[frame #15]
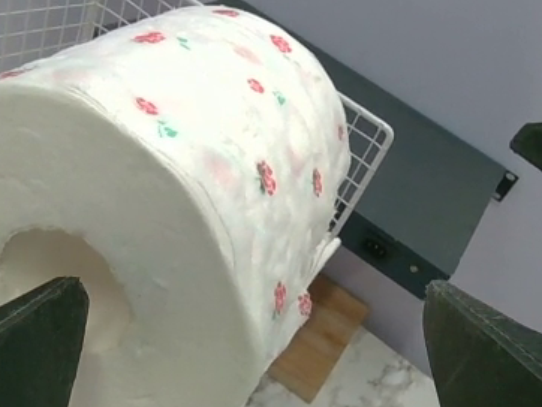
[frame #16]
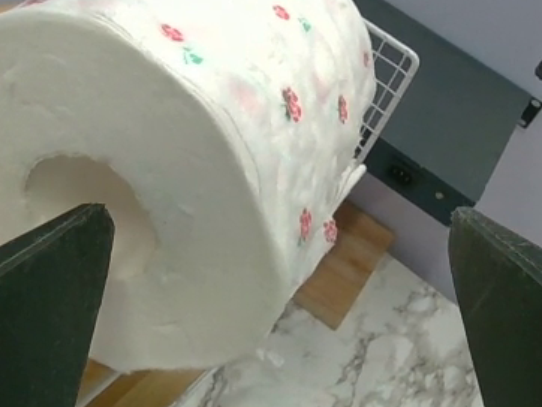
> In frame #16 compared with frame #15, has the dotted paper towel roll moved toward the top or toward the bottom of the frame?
Toward the top
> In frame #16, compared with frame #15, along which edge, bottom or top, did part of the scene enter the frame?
Bottom
